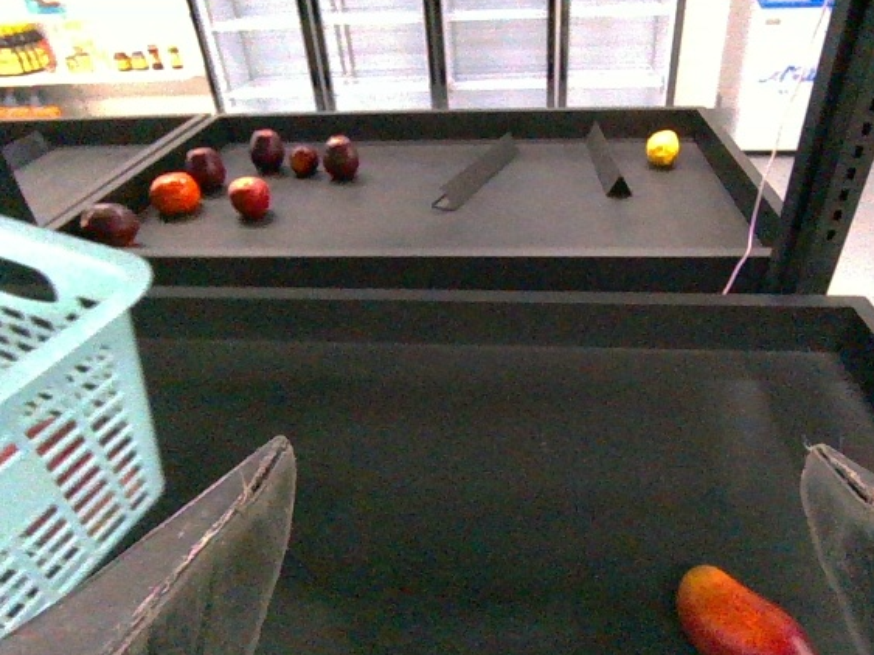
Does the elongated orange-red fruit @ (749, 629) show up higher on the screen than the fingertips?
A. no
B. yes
A
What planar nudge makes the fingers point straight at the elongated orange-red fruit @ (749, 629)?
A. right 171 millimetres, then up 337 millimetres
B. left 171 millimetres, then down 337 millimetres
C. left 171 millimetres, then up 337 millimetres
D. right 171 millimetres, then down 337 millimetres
D
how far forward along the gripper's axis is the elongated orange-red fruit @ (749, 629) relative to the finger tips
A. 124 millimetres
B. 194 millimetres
B
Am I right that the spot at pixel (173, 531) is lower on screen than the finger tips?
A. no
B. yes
B
